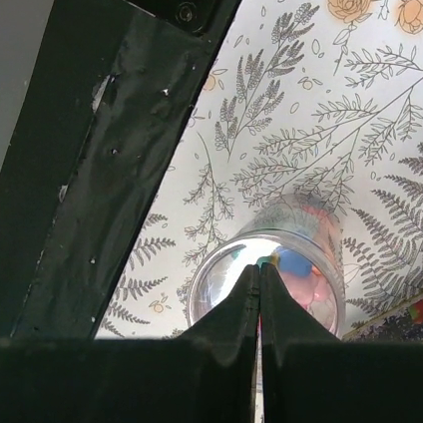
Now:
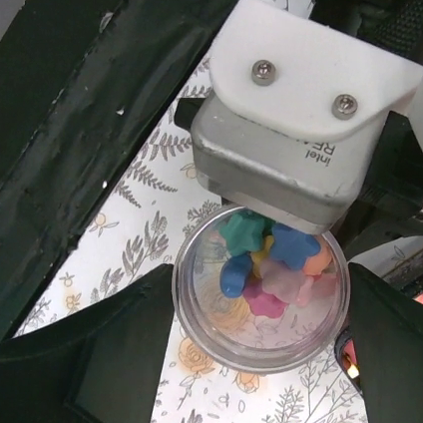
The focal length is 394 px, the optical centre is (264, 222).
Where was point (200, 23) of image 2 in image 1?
[139, 183]
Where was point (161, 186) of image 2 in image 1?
[136, 320]
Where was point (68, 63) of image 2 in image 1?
[42, 228]
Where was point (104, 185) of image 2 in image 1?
[93, 320]
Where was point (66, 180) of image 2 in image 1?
[63, 318]
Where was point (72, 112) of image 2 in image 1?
[54, 266]
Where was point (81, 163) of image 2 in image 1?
[71, 304]
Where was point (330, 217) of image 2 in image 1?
moved
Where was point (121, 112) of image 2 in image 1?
[93, 261]
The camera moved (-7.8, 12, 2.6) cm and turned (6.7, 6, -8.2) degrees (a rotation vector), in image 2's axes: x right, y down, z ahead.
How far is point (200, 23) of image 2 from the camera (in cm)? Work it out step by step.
In image 1: (139, 183)
Lens distortion: small
With the camera's turn undone = (139, 183) rotated by (-6.7, -6, 8.2) degrees = (97, 207)
Disparity in y = 207 - 23 = 184 px
Pixels from centre = 207 - 222 = -15 px
Depth = (focal length * move down - pixels from centre * move ahead) / disparity = (394 * 12 - (-15) * 2.6) / 184 = (4728 - (-39)) / 184 = 4767 / 184 = 25.9 cm
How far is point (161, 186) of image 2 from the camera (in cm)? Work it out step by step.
In image 1: (136, 320)
Lens distortion: small
With the camera's turn undone = (136, 320) rotated by (-6.7, -6, 8.2) degrees = (66, 352)
Disparity in y = 352 - 186 = 166 px
Pixels from centre = 352 - 222 = 130 px
Depth = (focal length * move down - pixels from centre * move ahead) / disparity = (394 * 12 - 130 * 2.6) / 166 = (4728 - 338) / 166 = 4390 / 166 = 26.4 cm
